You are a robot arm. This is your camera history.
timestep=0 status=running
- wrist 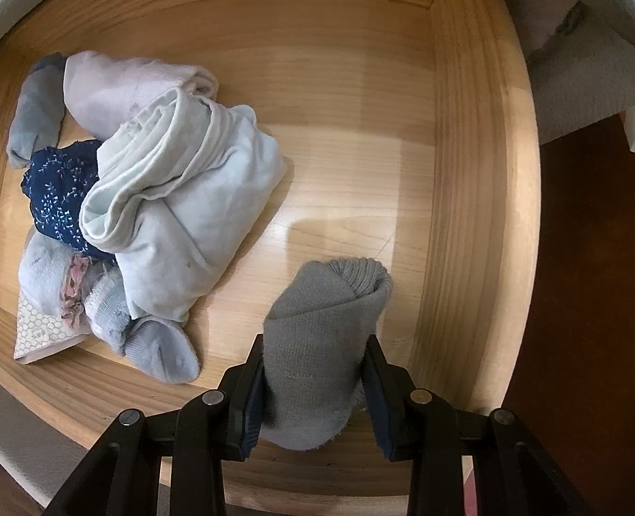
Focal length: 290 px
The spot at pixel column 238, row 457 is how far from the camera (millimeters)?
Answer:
about 62mm
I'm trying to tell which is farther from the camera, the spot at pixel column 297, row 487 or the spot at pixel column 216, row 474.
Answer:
the spot at pixel column 297, row 487
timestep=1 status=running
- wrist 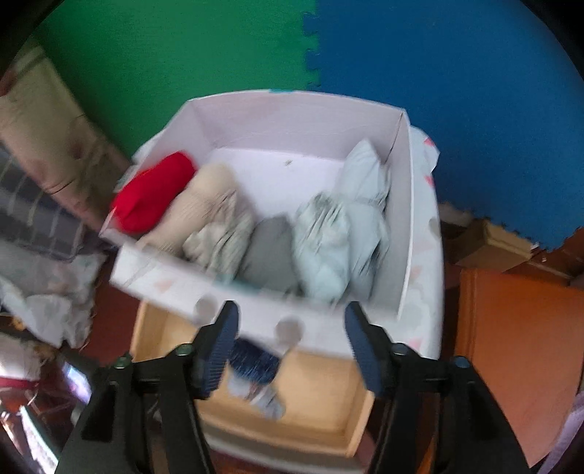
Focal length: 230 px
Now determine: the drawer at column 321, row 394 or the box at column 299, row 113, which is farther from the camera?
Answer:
the drawer
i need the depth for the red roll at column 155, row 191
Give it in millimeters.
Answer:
about 212mm
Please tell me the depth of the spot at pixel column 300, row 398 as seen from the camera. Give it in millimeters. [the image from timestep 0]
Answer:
about 93mm
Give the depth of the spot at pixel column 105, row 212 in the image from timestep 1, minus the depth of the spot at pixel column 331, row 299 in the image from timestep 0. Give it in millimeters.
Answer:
422mm
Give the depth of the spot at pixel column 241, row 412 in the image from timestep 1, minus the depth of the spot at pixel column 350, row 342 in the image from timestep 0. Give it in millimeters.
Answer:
200mm
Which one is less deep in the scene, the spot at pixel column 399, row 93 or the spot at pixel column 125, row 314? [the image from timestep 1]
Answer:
the spot at pixel column 399, row 93
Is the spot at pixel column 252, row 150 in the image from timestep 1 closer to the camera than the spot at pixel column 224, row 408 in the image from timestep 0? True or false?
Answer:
false
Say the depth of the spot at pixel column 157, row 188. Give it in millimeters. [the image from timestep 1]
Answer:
about 214mm
